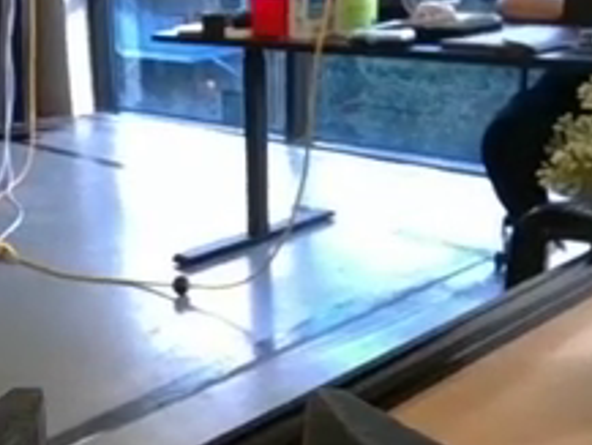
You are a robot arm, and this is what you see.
Prompt: distance camera point (20,307)
No need to be exact. Tell me briefly.
Response: Point (20,307) sits about 2.7 metres away.

Prompt: What depth would a depth sensor at the camera report for point (66,31)? No need to be exact. Tell me briefly.
Response: About 4.7 metres.

Prompt: What's the camera depth reading for point (402,50)? No need to be exact. Tell me briefly.
Response: Roughly 2.1 metres from the viewpoint.

Prompt: Depth to point (118,20), please. No need to be exact. Tell me briefly.
Response: Estimated at 4.6 metres.

Prompt: How far away from the viewer does point (50,331) sit? No need to be exact. Tell me briefly.
Response: Looks like 2.5 metres.

Prompt: How distant is point (440,410) from point (195,361)? No need to be exact. Tell me briefly.
Response: approx 1.9 metres

Prompt: Q: distance between point (402,50) and point (66,31)? No need to be exact. Tell me briefly.
Response: Estimated: 3.0 metres.

